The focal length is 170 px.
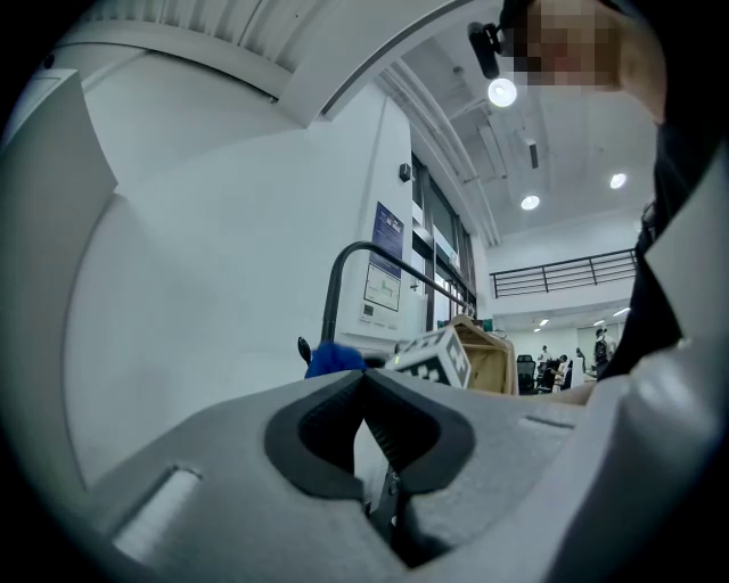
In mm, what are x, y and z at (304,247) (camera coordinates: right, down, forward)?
(-263, -183, 710)

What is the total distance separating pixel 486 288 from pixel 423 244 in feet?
11.375

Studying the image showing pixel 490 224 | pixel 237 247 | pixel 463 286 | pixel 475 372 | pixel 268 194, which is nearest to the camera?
pixel 237 247

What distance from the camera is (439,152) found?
2653 mm

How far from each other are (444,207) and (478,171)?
1.518 metres

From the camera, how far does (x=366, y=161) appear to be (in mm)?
1073

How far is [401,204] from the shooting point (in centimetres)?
127.7

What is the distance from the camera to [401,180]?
1354 millimetres

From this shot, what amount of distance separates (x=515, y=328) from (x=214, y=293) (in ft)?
25.938

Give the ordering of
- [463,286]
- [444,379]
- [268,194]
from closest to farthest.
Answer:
[444,379] → [268,194] → [463,286]

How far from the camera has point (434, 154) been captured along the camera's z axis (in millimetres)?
2529

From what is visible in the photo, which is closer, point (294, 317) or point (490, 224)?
point (294, 317)

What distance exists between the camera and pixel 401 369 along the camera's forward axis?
0.167 meters

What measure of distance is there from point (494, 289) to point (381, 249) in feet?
19.340

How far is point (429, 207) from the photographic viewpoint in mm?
2547

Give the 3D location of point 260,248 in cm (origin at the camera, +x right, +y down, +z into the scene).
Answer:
(-39.3, -15.4, 57.7)

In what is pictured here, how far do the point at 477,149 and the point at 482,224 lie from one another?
2.154 m

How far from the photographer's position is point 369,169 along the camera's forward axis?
42.74 inches

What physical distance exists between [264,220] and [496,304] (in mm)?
5912

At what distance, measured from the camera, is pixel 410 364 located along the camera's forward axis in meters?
0.164

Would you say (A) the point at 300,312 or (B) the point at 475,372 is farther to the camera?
(B) the point at 475,372

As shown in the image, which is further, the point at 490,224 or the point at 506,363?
the point at 490,224

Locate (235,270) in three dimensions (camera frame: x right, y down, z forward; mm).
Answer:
(-448, -67, 508)
